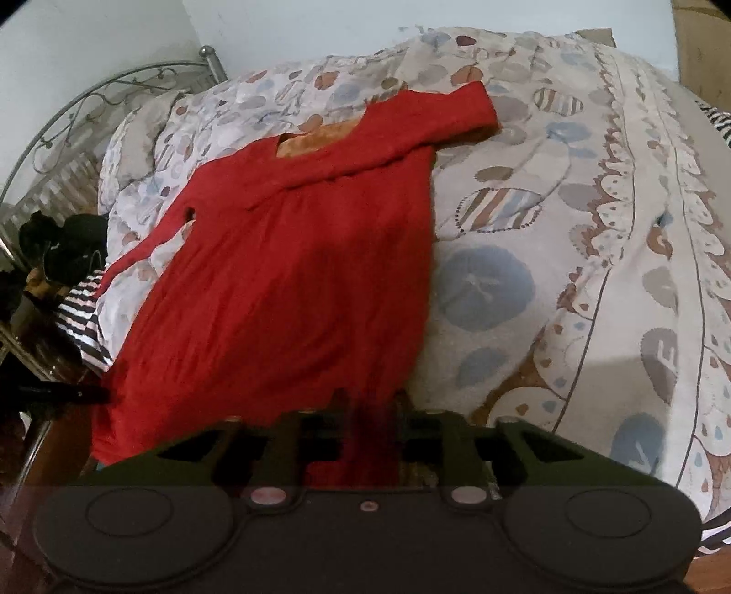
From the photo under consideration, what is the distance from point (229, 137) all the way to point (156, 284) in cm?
39.7

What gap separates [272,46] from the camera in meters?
1.32

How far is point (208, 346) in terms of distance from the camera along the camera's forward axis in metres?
0.26

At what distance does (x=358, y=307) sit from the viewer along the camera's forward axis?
23.5 centimetres

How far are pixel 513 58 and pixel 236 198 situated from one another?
0.55 m

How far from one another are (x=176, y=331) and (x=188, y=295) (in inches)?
1.96

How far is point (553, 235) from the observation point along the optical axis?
0.22 m

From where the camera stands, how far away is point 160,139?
30.10 inches

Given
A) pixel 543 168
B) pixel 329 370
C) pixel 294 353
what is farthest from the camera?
pixel 543 168

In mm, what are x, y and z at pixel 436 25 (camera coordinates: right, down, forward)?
(279, -1233, 1035)

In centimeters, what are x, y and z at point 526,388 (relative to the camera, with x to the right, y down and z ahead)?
(7.6, 3.5, 15.1)

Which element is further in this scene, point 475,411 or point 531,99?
point 531,99

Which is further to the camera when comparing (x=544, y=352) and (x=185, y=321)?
(x=185, y=321)

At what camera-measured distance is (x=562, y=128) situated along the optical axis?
0.34 m

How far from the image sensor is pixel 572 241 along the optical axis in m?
0.21

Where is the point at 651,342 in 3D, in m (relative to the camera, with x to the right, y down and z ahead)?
(0.143, 0.013, 0.130)

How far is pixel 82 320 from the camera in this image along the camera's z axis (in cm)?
58.5

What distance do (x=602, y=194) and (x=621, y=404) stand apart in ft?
0.70

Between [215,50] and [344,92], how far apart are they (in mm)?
1623

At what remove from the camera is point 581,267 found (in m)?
0.19

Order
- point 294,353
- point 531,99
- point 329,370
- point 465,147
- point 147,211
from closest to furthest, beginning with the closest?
point 329,370 < point 294,353 < point 465,147 < point 531,99 < point 147,211

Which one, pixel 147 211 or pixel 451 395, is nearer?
pixel 451 395

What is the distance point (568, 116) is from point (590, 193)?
20.8 cm
